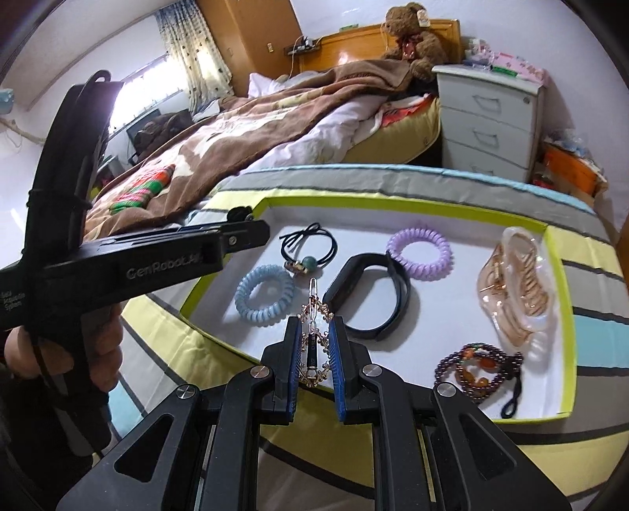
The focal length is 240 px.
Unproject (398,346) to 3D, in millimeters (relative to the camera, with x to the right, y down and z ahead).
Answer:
(55, 53, 142)

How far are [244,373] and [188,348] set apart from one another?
144 millimetres

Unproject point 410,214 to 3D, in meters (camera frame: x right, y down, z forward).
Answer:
(0.082, -0.042, 0.190)

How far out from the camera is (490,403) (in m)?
0.10

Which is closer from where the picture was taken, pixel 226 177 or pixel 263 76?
pixel 226 177

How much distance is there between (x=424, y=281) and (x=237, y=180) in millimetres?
345

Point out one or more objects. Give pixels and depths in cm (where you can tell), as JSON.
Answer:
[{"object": "black wristband", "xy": [370, 299], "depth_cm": 17.1}, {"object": "beaded bracelet", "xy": [478, 366]}, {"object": "green-rimmed white tray", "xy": [566, 315]}, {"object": "green bead", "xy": [310, 264], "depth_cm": 19.2}, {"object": "purple coil tie", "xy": [419, 254]}, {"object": "gold hair clip", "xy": [313, 315], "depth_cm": 13.6}]

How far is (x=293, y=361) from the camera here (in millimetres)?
83

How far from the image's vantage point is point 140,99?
1.59 m

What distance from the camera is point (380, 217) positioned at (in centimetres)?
20.5

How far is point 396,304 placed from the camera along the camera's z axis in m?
0.15

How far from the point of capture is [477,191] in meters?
0.21

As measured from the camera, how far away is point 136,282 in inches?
2.74

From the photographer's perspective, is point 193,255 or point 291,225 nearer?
point 193,255

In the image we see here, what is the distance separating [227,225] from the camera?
0.14 m

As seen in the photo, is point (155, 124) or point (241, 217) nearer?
point (241, 217)

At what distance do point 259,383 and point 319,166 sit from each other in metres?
0.32

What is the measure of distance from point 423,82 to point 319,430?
1.11 metres
